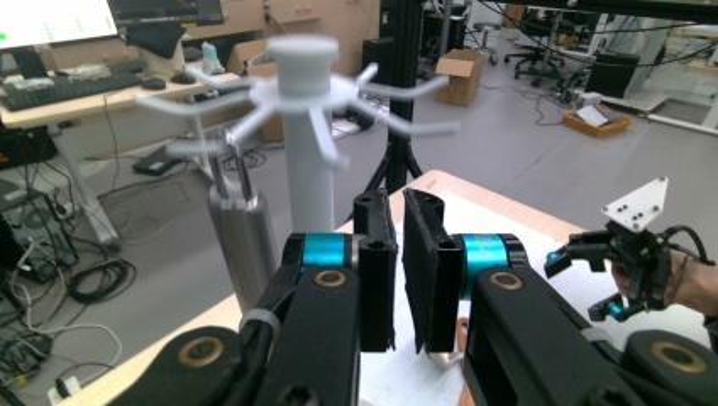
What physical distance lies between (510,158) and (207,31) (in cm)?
211.6

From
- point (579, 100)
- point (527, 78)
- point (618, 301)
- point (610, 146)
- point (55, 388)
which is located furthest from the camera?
point (527, 78)

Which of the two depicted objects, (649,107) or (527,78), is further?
(527,78)

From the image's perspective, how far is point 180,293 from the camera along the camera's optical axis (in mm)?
1400

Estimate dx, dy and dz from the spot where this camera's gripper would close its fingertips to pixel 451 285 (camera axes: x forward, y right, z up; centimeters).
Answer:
(-3.2, 1.1, -1.1)

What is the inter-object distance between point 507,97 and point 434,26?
1117 mm

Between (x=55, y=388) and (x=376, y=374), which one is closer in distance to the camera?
(x=376, y=374)

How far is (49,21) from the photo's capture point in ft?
4.369

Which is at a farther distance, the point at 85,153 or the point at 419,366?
the point at 85,153

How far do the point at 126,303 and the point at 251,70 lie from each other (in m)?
1.413

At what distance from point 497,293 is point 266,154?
7.787 ft

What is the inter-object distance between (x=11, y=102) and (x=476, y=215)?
155.2 cm

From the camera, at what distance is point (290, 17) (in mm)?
2741

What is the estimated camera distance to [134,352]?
1.191 meters

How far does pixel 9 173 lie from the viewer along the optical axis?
1.871 metres

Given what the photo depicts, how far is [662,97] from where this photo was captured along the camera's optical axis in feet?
10.676

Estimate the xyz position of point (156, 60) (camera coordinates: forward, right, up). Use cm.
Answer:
(149.4, -83.1, 58.4)

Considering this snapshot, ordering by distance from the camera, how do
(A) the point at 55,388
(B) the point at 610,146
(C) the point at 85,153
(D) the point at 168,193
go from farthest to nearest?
(B) the point at 610,146, (D) the point at 168,193, (C) the point at 85,153, (A) the point at 55,388

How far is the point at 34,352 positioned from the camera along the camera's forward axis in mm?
1146

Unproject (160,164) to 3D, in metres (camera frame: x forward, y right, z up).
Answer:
(2.117, -1.154, 0.217)

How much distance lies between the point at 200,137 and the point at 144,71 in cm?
44.9

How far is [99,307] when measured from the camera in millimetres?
1332

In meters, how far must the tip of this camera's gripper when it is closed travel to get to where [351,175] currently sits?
2.044

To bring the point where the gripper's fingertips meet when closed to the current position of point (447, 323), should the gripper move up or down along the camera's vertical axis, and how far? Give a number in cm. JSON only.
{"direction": "down", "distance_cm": 2.0}

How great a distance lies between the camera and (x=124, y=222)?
174.4 cm

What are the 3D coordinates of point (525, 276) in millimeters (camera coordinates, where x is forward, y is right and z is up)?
(70, 32, -14)

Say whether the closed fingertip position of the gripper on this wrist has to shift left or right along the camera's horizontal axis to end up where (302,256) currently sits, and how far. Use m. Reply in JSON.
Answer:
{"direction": "left", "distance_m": 0.023}
